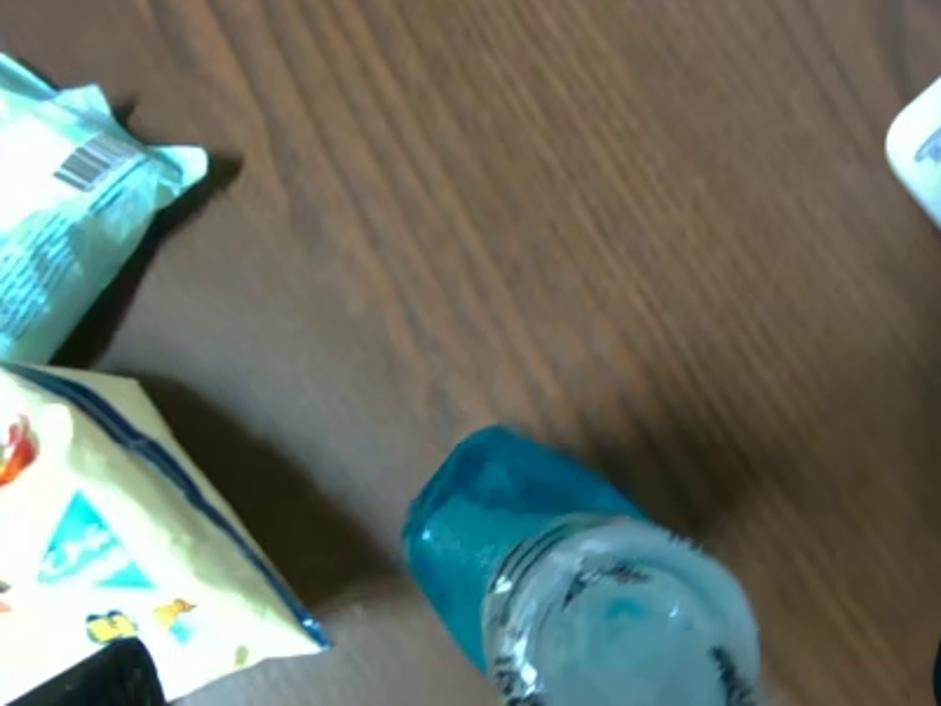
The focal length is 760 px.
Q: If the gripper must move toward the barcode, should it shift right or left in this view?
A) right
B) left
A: B)
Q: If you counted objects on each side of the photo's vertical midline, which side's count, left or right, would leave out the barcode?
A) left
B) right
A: B)
